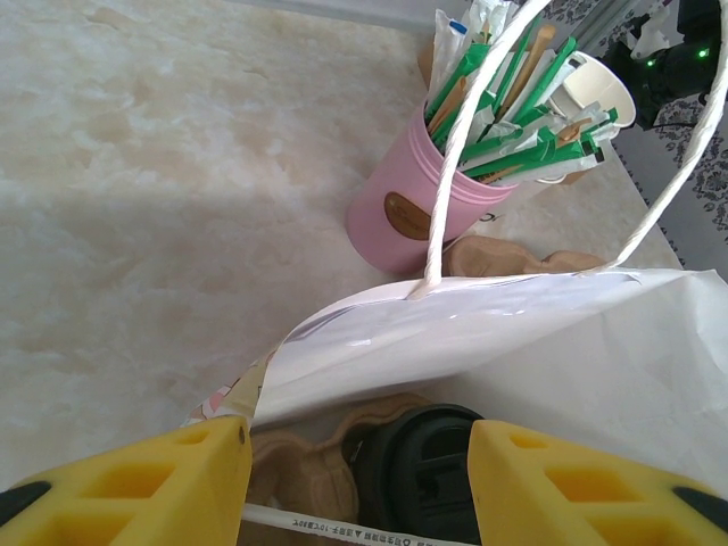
If I'm looking through this camera, how far away is the brown carrier near (x=303, y=466) in cm? No need to be exact.
31 centimeters.
If I'm looking through this camera, how far away is the takeout coffee near (x=419, y=466) in cm? No need to be exact.
25 centimeters.
If I'm looking through this camera, how far away is the spot at (x=313, y=218) in cm? No need to be exact.
45 centimeters.
If I'm looking through this camera, how far away is the spot at (x=552, y=374) in cm? No need to be exact.
26 centimeters.
If I'm looking through this camera, how far away is the spot at (x=484, y=380) in cm? No need to be exact.
30 centimeters.
If I'm looking through this camera, how far away is the spot at (x=592, y=94) in cm? No need to be exact.
41 centimeters.
Would you say the spot at (x=629, y=66) lies more than 22 centimeters from where the camera is? Return a boolean.
True
